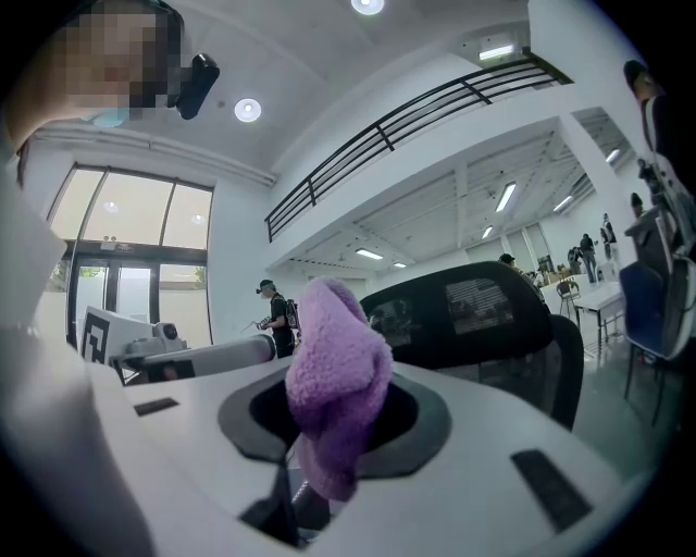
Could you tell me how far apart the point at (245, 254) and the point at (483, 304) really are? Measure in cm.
The distance is about 340.7 cm.

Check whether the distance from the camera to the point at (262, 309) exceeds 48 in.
Yes

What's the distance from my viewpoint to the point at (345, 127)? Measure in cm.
I'd say 222.3 cm.

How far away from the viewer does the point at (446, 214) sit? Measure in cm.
Close to 283.8 cm.

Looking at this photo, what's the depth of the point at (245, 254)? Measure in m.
The depth is 2.871 m.

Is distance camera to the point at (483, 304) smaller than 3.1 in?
No

